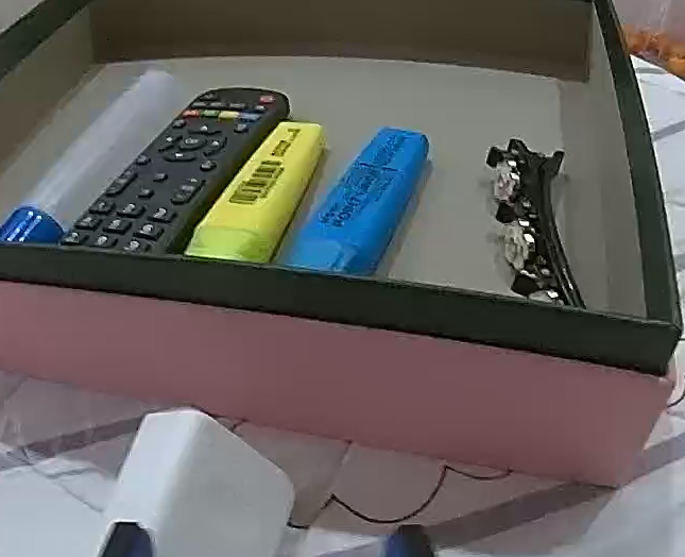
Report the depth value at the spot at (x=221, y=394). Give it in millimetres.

172 millimetres

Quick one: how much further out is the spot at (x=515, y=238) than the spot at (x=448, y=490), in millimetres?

43 millimetres

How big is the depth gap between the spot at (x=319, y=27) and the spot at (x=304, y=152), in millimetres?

87 millimetres

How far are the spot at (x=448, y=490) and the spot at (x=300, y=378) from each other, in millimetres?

48 millimetres

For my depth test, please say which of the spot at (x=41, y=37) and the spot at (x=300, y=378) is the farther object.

The spot at (x=41, y=37)

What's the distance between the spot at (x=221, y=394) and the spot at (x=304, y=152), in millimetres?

107 millimetres

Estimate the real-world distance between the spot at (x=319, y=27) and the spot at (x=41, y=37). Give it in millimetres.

147 millimetres

